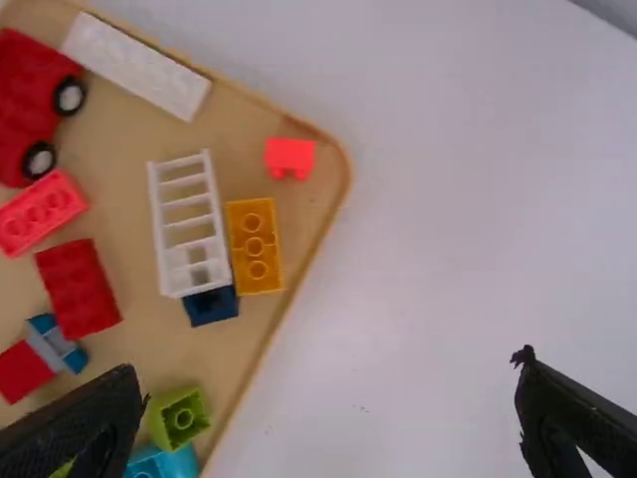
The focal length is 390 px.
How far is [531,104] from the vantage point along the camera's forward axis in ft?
0.973

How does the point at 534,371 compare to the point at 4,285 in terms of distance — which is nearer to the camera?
the point at 534,371

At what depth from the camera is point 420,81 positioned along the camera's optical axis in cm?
29.1

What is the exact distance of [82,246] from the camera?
0.264 meters

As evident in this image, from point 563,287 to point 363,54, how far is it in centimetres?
23.8

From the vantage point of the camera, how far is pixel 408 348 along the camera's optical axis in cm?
30.0

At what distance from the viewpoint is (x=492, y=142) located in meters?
0.296

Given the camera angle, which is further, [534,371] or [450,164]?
[450,164]

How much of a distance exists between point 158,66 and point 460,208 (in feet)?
0.786

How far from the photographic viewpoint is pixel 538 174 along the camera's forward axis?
0.299 m

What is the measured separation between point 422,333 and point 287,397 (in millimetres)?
115

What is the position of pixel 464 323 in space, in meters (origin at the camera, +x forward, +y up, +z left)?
(0.301, -0.062, -0.107)

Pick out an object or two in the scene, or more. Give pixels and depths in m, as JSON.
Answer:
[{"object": "dark blue block", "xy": [210, 308], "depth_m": 0.257}, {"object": "orange-yellow studded brick", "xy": [257, 246], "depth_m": 0.267}, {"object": "tan tray", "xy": [129, 233], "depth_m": 0.281}]

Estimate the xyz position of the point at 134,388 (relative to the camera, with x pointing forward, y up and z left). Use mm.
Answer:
(93, -35, 47)

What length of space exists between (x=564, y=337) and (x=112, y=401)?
0.327m

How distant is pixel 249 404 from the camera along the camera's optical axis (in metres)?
0.296

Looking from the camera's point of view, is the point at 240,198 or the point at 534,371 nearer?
the point at 534,371

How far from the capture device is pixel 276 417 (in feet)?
0.974
